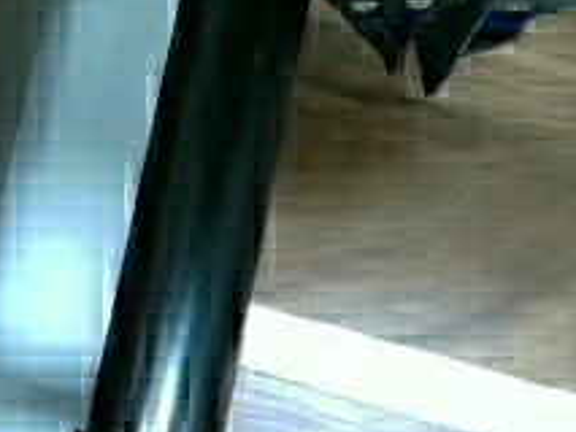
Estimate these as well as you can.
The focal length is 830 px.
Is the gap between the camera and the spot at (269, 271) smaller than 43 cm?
yes
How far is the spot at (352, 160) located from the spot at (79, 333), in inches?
3.1 in
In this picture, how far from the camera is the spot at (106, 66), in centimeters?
20.8 cm
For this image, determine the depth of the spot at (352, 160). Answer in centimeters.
20.2 cm
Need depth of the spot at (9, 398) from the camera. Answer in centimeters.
19.6 cm
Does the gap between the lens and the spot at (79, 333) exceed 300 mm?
no
